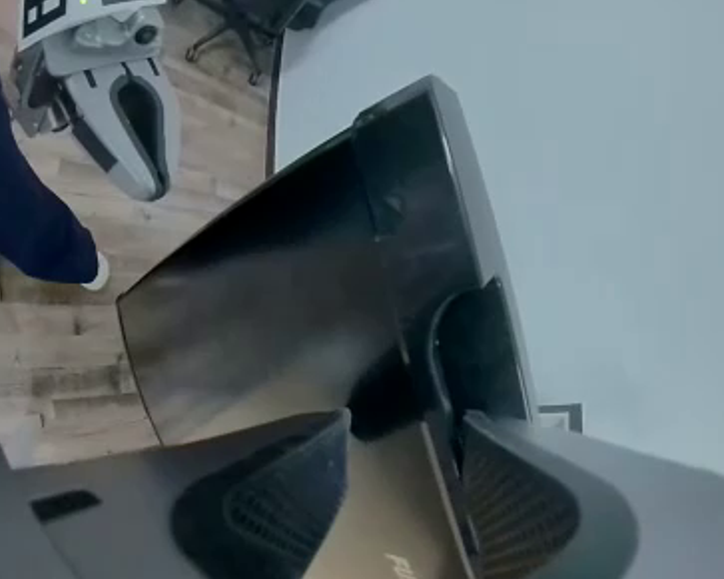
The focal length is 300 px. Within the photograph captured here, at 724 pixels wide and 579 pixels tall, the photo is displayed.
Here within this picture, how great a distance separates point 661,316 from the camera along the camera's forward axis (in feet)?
1.635

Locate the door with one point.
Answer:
(292,284)

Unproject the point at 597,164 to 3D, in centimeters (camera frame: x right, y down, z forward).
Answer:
(59.1, -31.4, 58.4)

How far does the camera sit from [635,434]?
1.708 ft

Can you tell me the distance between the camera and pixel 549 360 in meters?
0.671

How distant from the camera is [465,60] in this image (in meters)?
0.809

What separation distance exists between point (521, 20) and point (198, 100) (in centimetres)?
140.5

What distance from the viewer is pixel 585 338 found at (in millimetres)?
616

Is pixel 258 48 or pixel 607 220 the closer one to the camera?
pixel 607 220

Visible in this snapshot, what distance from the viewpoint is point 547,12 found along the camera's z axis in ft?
2.013

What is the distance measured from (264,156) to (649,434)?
1.891m

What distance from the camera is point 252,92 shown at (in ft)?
4.754

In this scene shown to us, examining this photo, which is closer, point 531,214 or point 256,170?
point 531,214

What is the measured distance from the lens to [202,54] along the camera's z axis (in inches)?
47.92

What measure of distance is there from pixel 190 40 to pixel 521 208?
5.657 feet

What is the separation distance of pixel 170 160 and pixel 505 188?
788mm

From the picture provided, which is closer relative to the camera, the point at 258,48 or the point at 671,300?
the point at 671,300

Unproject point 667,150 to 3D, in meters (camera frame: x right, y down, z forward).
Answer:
(0.734, -0.333, 0.464)
